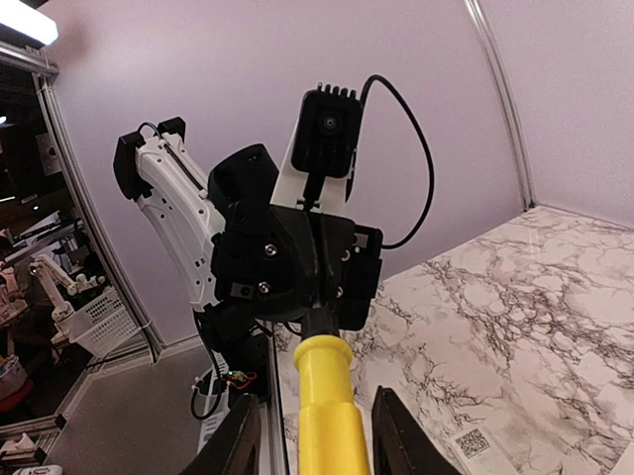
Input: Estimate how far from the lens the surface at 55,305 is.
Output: 1046 millimeters
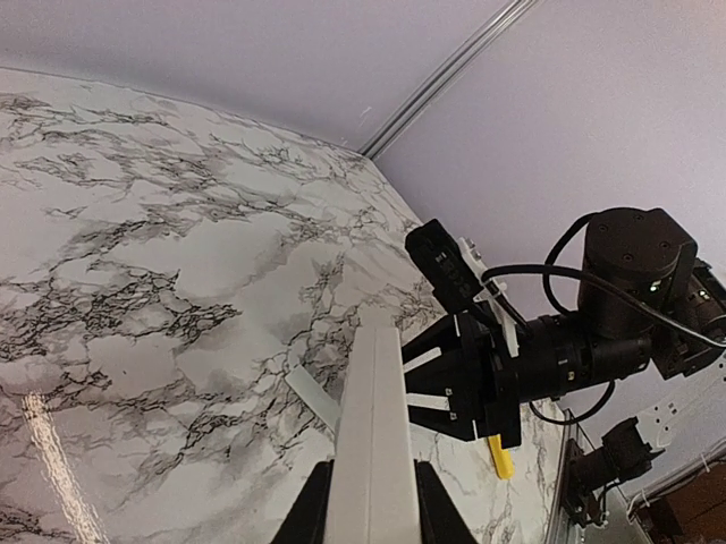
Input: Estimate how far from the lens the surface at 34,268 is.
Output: 174 millimeters
